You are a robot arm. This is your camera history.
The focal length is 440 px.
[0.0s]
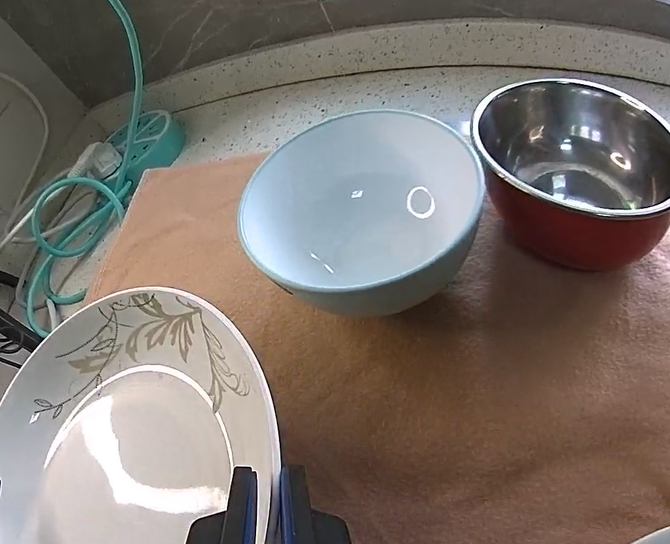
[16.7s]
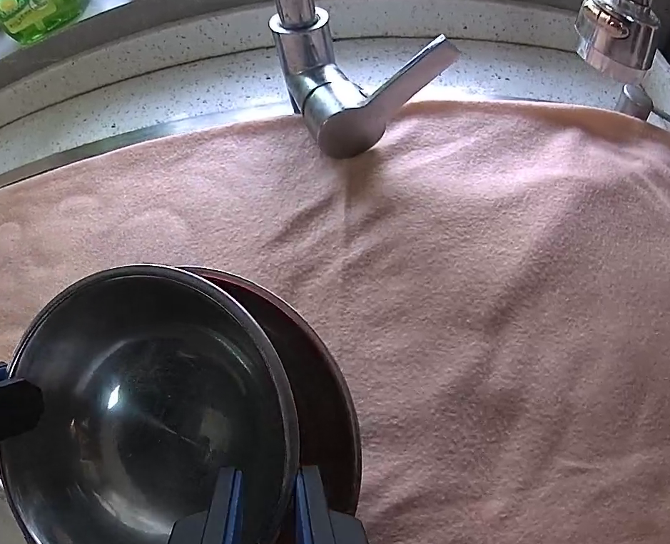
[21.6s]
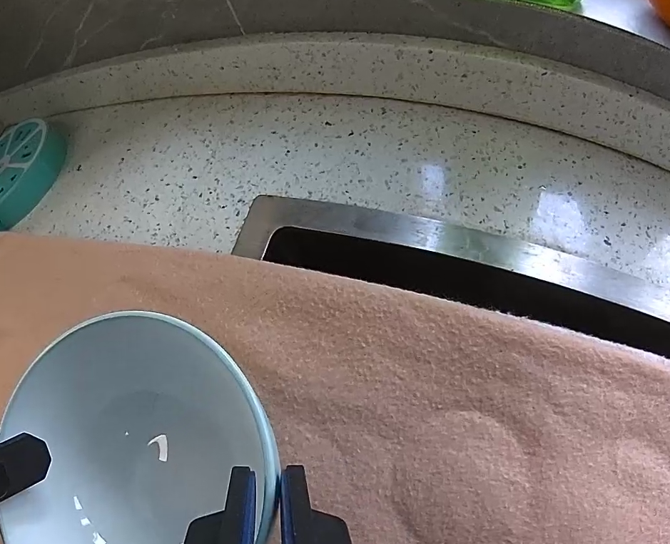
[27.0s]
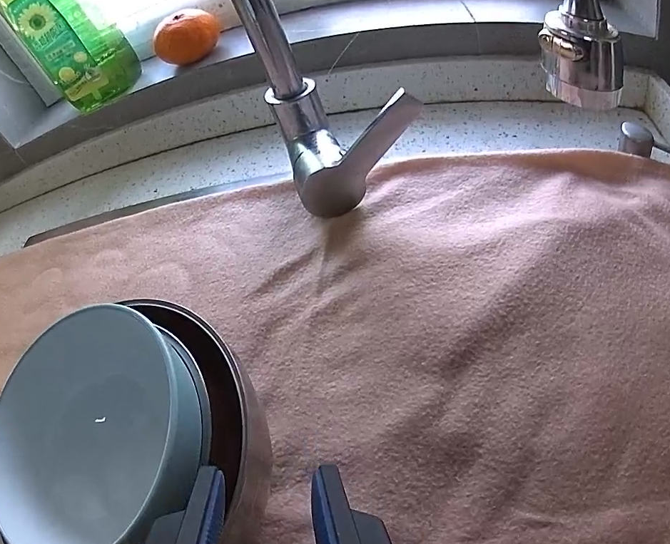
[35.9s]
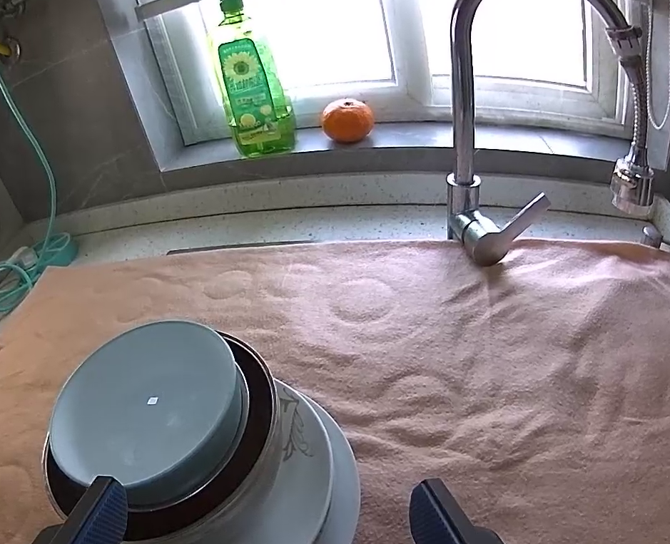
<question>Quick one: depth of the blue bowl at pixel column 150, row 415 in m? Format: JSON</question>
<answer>{"result_m": 0.200}</answer>
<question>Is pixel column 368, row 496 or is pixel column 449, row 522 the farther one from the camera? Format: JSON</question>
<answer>{"result": "pixel column 368, row 496"}</answer>
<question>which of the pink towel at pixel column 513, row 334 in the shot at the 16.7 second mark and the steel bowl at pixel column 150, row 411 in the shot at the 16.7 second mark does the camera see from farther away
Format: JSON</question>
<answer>{"result": "pink towel"}</answer>
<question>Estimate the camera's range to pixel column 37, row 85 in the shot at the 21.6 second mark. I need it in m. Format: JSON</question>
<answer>{"result_m": 0.336}</answer>
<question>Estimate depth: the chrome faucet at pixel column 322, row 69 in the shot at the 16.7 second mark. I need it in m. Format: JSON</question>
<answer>{"result_m": 0.261}</answer>
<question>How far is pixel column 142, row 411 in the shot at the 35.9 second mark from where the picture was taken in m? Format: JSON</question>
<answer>{"result_m": 0.203}</answer>
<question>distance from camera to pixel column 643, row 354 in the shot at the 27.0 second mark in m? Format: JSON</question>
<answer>{"result_m": 0.189}</answer>
